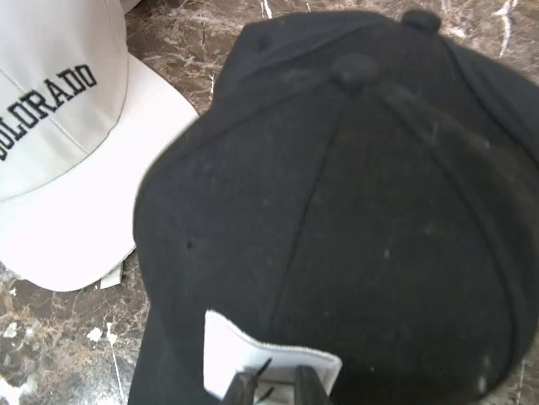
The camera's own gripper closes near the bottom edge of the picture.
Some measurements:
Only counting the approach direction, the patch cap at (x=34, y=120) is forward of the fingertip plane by 12 cm.
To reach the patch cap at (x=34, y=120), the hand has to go left.
